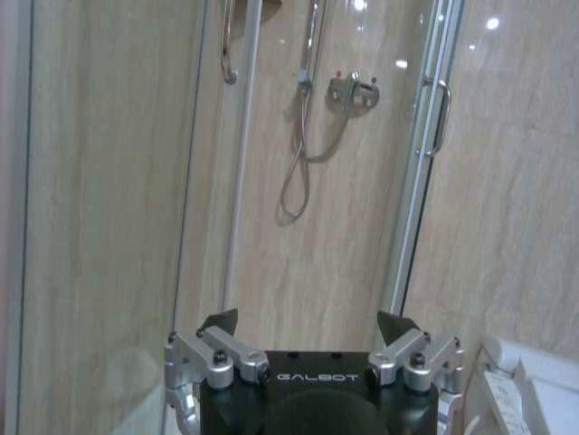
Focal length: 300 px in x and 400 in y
Distance of pixel (x=497, y=61) from the lens?
Answer: Roughly 1127 mm
Estimate depth: pixel (x=41, y=254).
Answer: Roughly 629 mm
Work out how far pixel (x=492, y=358) is from the camera's viewpoint.
Answer: Roughly 1088 mm
